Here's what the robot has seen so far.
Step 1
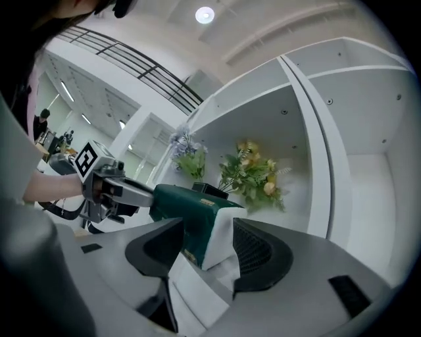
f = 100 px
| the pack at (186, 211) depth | 105 mm |
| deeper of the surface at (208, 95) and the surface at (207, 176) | the surface at (208, 95) |
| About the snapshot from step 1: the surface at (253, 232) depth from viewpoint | 61 mm |
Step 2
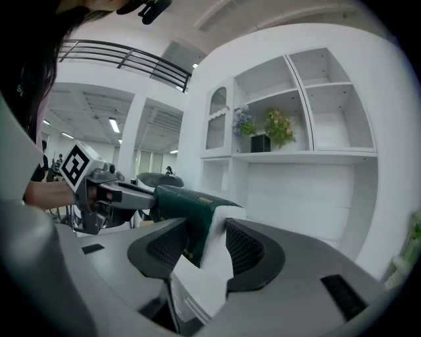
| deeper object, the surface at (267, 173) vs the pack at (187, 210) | the surface at (267, 173) |
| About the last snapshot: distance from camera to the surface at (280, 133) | 502 mm |
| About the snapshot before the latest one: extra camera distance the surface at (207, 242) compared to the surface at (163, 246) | 26 mm |
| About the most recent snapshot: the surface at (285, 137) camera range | 506 mm |
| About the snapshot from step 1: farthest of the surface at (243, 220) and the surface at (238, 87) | the surface at (238, 87) |
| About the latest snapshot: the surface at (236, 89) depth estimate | 620 mm |
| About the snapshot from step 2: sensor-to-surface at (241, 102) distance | 660 mm |
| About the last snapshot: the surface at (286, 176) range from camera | 529 mm |
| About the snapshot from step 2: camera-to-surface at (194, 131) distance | 1440 mm |
